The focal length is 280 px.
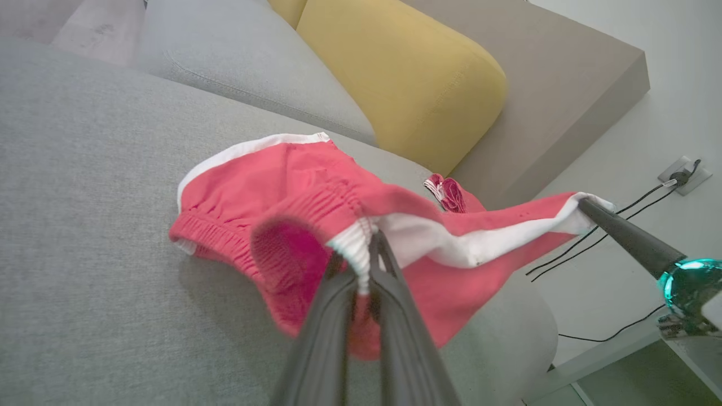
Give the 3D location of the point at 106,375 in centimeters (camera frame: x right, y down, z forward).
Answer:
(-12.6, 7.9, 12.8)

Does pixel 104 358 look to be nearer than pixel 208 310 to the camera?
Yes

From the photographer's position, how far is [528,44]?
0.872m

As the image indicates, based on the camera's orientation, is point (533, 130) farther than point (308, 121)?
Yes

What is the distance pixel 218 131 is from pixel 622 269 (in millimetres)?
1149

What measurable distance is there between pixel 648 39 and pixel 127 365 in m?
1.396

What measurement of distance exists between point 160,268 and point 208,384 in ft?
0.255

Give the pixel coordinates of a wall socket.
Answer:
(683,173)

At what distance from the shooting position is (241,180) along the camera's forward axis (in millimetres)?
210

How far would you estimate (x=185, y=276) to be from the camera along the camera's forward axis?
7.02 inches

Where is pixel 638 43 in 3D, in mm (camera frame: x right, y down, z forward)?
(902, -558, 835)

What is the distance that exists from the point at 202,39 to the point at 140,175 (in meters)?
0.512

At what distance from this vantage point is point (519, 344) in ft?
1.185

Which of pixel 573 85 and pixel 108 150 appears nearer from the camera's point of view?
pixel 108 150

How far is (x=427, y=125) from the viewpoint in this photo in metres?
0.796

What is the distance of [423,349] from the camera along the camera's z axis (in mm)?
60

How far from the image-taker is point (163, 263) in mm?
176

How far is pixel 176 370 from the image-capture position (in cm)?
14.6
